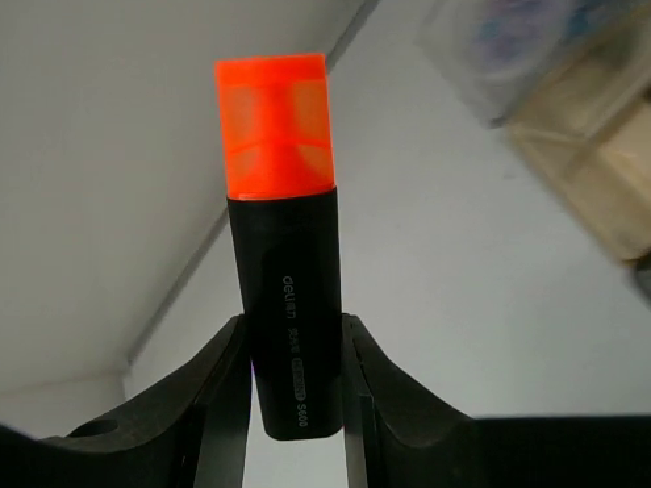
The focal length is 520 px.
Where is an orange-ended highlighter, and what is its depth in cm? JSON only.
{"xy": [275, 100], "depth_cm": 10.9}
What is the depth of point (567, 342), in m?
0.275
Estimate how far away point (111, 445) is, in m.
0.062
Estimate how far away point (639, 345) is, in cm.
24.6
